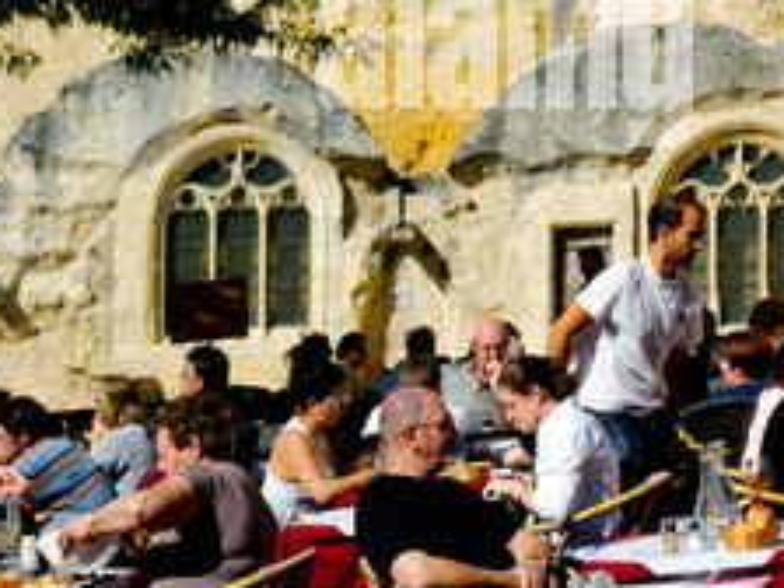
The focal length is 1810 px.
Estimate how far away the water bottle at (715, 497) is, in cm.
486.3
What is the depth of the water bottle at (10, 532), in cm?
521.5
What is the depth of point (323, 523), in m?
5.957
